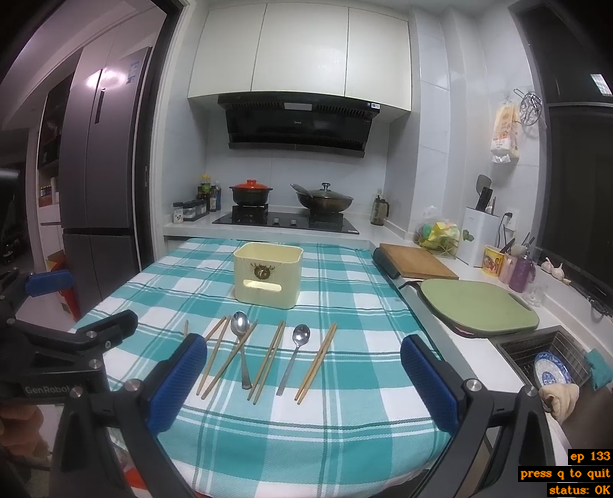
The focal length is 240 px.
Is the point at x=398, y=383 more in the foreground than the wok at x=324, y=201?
Yes.
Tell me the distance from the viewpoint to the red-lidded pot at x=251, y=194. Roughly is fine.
Roughly 120 centimeters.
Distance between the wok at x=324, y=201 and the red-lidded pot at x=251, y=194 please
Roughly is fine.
Roughly 39 centimeters.
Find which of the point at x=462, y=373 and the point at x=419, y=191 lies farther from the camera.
The point at x=419, y=191.
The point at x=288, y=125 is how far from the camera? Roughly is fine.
Roughly 121 centimeters.
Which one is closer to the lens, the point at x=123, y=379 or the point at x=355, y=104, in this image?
The point at x=123, y=379.
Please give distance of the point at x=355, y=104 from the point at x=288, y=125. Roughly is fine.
Roughly 42 centimeters.
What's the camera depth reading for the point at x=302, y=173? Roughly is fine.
Roughly 147 centimeters.
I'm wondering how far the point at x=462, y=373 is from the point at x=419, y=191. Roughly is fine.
Roughly 95 centimeters.
